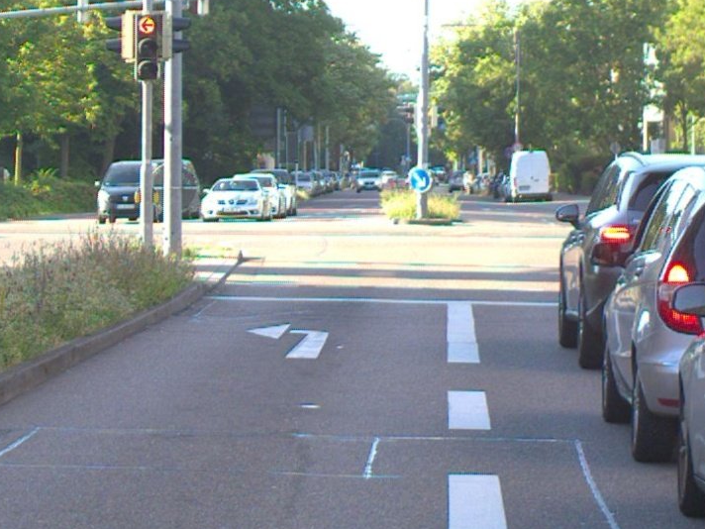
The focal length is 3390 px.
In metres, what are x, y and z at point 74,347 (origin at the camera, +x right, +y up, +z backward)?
(-1.98, -0.59, -24.20)

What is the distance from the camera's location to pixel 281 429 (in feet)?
65.4

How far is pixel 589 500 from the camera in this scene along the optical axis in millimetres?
16287

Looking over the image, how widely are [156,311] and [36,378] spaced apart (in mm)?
8128

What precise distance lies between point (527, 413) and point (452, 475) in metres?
4.25

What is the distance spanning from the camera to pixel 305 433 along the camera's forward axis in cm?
1970

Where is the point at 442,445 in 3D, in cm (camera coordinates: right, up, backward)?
(50, -101, -1916)

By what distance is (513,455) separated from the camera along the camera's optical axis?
18586 mm

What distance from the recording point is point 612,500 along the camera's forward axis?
16.3 m

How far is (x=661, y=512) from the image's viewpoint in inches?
624

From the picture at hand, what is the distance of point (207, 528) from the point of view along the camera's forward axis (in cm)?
1459

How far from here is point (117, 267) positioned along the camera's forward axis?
30.8 meters

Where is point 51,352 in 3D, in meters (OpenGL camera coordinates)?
(-2.07, -0.60, -23.30)

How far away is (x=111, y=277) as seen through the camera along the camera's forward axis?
3039 cm
